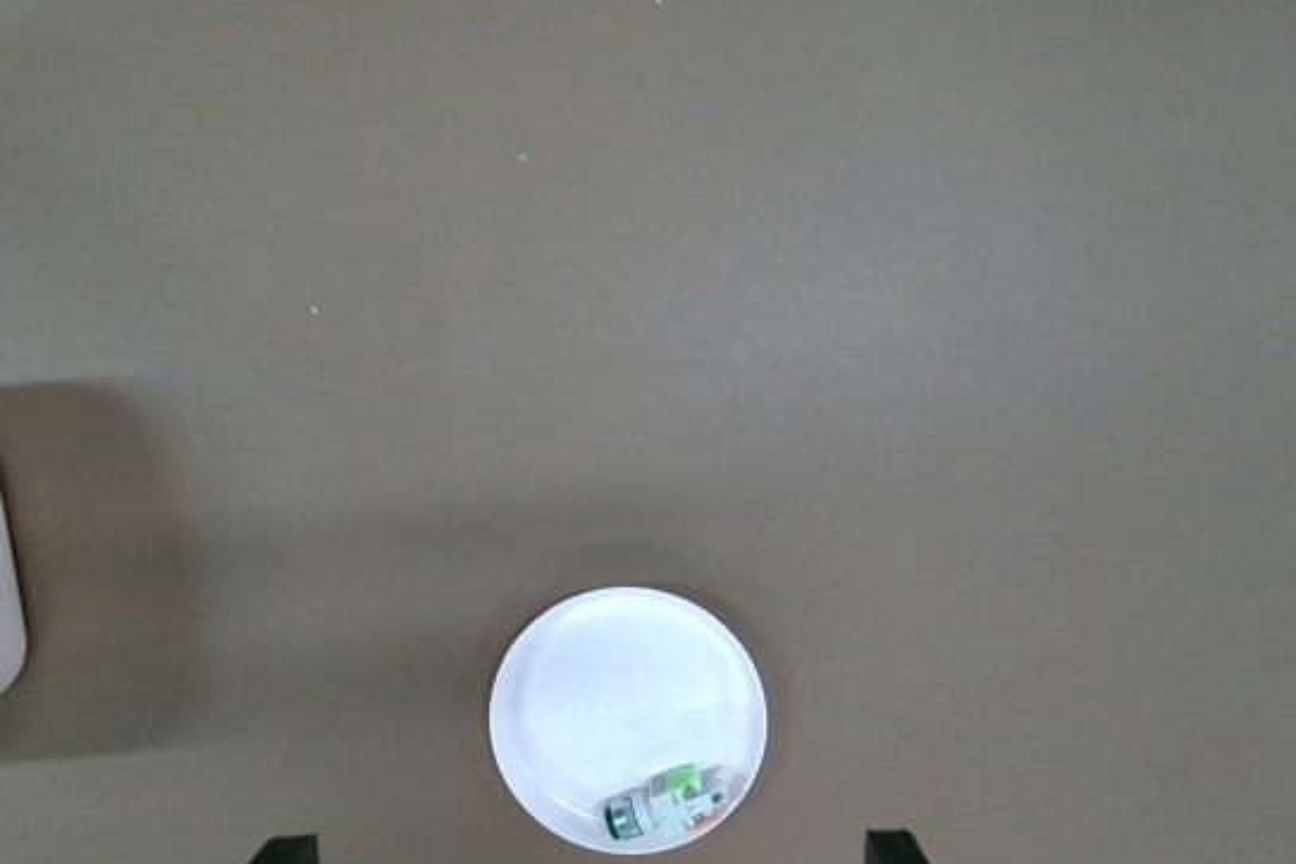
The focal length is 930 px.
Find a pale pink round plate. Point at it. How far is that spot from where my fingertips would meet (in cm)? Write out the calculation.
Where the fingertips would meet: at (593, 850), depth ≈ 16.4 cm
Pale pink round plate: at (578, 690), depth ≈ 61.7 cm
Ahead = object depth - fingertip depth = 61.7 - 16.4 = 45.3 cm
Right of the fingertips ≈ -4.0 cm
Down from the fingertips ≈ 5.8 cm
Distance = √(ahead² + right² + down²) = √(45.3² + (-4.0)² + 5.8²) = 45.8 cm
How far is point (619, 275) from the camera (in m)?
0.589
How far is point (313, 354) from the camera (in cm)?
60.2
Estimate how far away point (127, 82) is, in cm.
58.3
